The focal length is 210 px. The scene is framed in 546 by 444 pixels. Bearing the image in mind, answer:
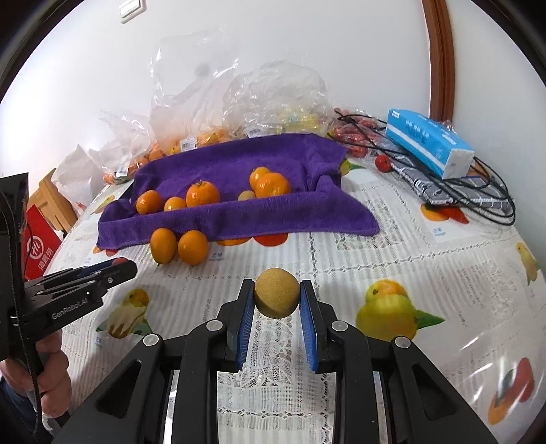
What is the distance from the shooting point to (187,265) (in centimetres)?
20.6

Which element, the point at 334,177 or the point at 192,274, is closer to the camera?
the point at 192,274

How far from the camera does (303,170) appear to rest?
11.34 inches

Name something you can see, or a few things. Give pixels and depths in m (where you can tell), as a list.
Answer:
- round tan-yellow fruit (276, 297): 0.104 m
- fruit-print tablecloth (375, 260): 0.179 m
- red bag (38, 246)
- blue tissue pack (428, 143): 0.237 m

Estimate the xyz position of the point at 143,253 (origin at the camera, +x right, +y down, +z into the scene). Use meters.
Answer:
(-0.171, 0.027, 0.229)

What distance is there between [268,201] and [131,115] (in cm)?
40.3

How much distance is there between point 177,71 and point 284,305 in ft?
1.693

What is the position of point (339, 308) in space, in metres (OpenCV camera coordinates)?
(0.048, 0.059, 0.152)

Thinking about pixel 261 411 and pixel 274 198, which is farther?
pixel 274 198

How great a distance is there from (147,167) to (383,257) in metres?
0.435

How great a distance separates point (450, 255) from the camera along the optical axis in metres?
0.160

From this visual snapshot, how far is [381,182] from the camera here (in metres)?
0.257

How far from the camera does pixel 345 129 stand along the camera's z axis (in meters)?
0.339

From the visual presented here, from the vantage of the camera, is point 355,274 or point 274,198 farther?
point 274,198

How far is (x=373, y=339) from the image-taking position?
72mm

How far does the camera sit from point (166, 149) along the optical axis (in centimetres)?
42.8

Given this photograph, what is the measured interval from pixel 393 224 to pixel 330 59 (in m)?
0.440

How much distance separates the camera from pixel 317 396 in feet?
0.339
